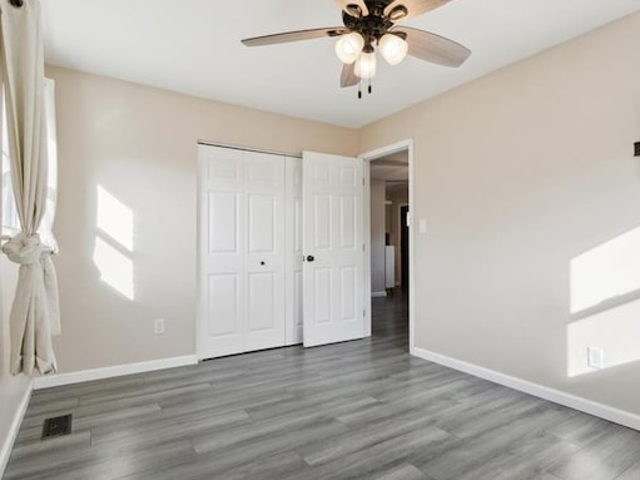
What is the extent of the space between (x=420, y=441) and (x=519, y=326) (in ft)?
4.36

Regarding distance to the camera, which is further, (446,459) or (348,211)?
(348,211)

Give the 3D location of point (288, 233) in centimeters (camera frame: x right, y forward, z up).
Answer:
(-35, 421, 7)

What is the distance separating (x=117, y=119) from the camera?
10.9 ft

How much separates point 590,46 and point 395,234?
6.84m

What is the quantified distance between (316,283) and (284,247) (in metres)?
0.54

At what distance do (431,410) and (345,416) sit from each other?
0.60 metres

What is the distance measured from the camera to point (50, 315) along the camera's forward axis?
225 cm

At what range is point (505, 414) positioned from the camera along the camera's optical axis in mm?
2418

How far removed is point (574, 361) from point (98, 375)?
3.67 m

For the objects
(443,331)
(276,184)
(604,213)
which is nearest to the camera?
(604,213)

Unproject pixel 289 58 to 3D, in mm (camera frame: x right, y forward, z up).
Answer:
(-227, 2892, 1396)

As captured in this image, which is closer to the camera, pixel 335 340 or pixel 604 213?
pixel 604 213

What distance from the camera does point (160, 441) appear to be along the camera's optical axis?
84.7 inches

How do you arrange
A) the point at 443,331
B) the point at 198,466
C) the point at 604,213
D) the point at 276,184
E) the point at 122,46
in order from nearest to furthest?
the point at 198,466 < the point at 604,213 < the point at 122,46 < the point at 443,331 < the point at 276,184

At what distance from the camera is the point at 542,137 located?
107 inches

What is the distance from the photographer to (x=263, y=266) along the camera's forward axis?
13.3 ft

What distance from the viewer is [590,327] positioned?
2.42m

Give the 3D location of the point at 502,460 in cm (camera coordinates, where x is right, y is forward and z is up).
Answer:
(95, 190, -114)

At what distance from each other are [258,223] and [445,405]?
2495 mm

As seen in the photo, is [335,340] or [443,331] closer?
[443,331]

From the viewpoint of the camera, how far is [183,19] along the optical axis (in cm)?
242

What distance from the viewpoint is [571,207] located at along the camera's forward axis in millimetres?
2530
